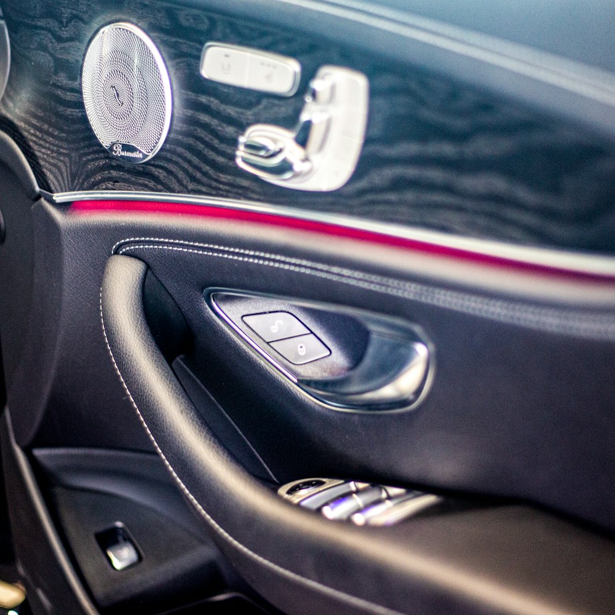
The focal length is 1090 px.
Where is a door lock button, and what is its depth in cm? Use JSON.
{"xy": [275, 325], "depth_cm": 70.0}
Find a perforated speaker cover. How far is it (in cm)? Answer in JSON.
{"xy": [126, 93], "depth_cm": 71.4}
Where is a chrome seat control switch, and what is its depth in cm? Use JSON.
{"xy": [312, 136], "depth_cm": 62.1}
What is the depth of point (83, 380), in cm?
81.5
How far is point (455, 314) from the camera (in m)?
0.601
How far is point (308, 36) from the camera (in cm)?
61.6
